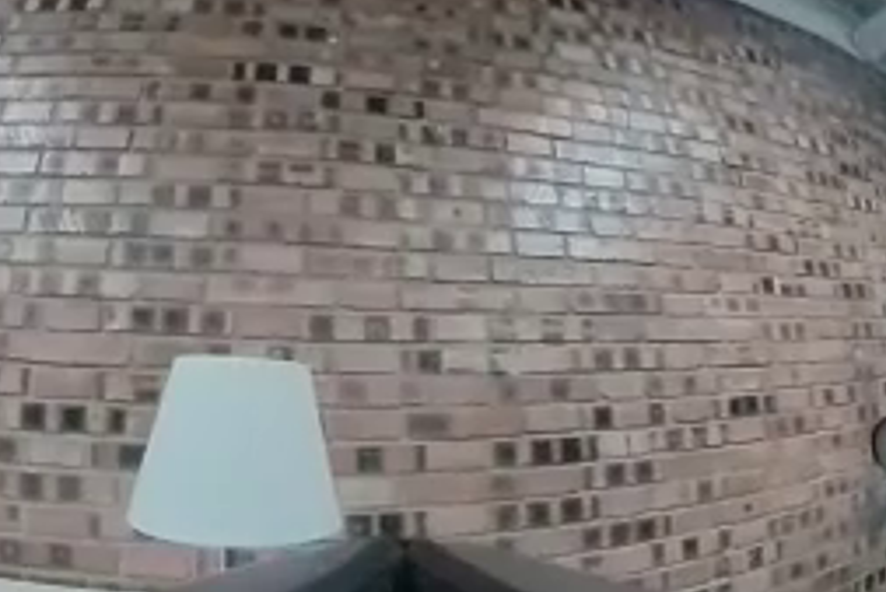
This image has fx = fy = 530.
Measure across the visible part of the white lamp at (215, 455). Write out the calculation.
Actual size: about 16.9 cm
Edge pixels: (145, 455), (323, 455)
Size in the image = 323 - 145 = 178 px
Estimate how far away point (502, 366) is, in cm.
101.9
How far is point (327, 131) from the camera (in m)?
1.08
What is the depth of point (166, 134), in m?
1.00
